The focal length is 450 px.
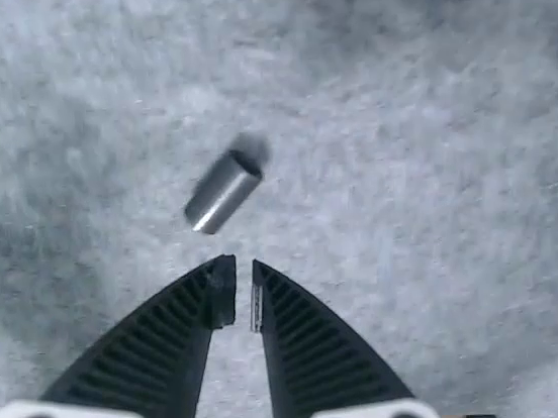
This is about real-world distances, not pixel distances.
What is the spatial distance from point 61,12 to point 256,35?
72mm

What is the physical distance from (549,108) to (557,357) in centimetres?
14.1

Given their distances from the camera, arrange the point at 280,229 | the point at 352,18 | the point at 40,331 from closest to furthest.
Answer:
the point at 352,18 < the point at 280,229 < the point at 40,331

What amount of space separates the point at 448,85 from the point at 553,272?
0.110 meters

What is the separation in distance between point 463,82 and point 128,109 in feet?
0.435

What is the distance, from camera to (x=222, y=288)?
116mm

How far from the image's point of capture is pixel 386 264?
218 millimetres

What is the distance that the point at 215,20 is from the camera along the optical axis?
16.7 cm

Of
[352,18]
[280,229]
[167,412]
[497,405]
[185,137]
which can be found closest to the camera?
[167,412]

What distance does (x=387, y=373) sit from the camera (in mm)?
89

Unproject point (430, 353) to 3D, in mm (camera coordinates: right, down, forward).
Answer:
(80, 77, 245)

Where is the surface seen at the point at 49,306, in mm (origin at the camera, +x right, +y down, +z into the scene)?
(-114, 48, 228)

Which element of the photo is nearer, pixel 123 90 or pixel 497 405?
pixel 123 90

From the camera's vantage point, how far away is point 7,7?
6.46 inches

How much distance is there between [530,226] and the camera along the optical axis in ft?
0.686

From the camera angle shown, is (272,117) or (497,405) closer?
(272,117)

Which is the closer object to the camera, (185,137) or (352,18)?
(352,18)

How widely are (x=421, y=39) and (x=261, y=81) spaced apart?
6.2 centimetres

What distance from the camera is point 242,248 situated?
0.699ft

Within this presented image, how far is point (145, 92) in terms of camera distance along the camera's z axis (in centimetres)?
17.9

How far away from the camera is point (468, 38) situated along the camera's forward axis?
17.1 cm

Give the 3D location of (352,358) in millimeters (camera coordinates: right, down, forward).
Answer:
(15, 31, 94)

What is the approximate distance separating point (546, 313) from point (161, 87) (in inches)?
8.41
